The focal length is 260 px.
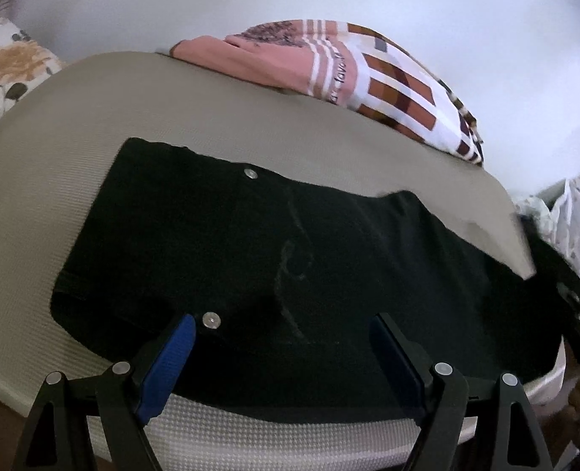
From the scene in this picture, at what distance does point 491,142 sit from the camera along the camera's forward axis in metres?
0.649

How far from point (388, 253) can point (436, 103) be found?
421mm

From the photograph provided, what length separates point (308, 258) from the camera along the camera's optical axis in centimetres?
19.1

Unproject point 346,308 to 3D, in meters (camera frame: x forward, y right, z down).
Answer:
(0.184, 0.042, 0.053)

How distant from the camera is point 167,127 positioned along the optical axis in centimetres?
26.6

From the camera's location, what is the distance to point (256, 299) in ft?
0.524

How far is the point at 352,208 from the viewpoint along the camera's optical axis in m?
0.242

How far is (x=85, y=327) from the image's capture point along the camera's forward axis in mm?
115

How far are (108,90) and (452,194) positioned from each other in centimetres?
59.4

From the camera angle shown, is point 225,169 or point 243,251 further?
point 225,169

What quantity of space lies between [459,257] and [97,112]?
1.679 ft

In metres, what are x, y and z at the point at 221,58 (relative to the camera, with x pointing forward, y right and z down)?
(0.371, -0.116, -0.311)

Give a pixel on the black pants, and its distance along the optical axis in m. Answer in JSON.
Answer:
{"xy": [263, 262], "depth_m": 0.173}

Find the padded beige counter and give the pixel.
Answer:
[27,195]

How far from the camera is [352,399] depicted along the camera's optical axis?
0.152 m

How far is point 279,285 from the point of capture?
0.170 meters

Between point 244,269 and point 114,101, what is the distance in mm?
322

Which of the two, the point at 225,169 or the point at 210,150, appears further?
the point at 210,150

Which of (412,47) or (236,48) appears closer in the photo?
(236,48)
